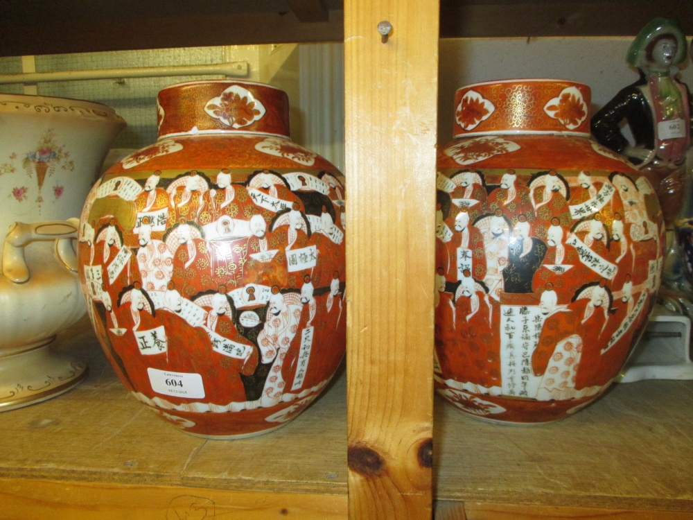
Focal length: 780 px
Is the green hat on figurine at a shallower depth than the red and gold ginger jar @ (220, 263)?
Nope
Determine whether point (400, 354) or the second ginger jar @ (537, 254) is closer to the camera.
That's point (400, 354).
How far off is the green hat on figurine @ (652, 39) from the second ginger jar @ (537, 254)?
approx 26.6cm
